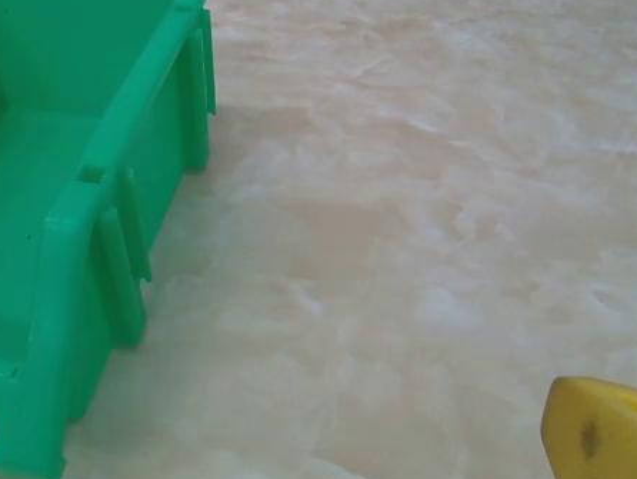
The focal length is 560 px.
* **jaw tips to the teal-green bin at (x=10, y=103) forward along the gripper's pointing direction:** 8.0 in
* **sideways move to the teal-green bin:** Left by 5.0 in
